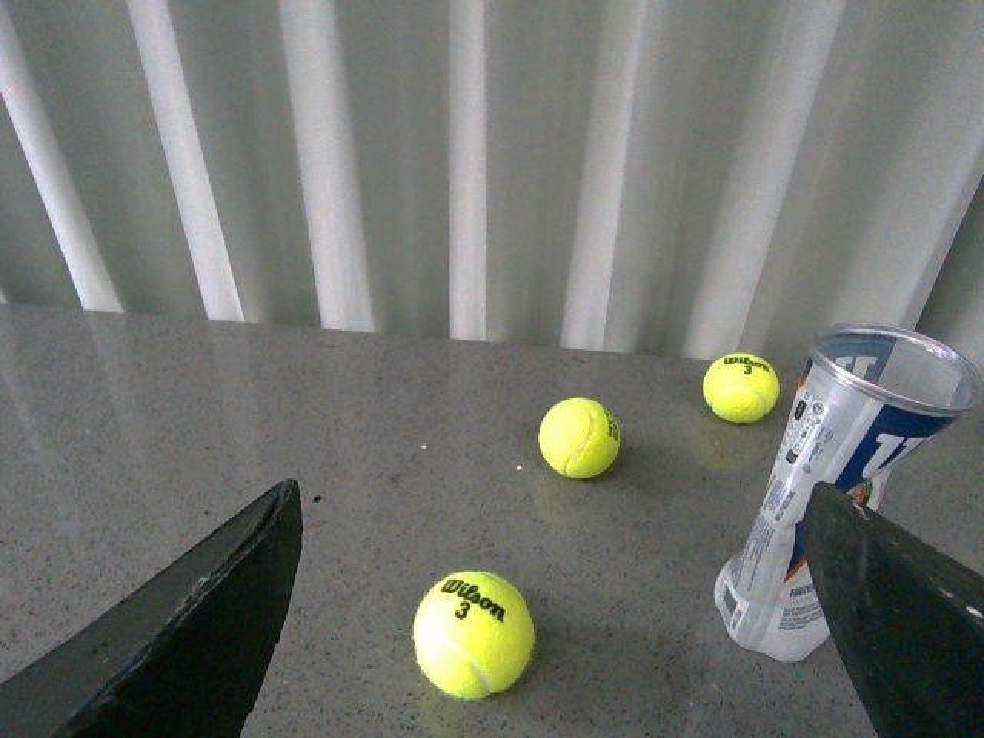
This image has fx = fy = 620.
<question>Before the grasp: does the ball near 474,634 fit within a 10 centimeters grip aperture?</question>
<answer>Yes.</answer>
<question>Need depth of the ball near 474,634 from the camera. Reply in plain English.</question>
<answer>The ball near 474,634 is at a depth of 12.8 inches.</answer>
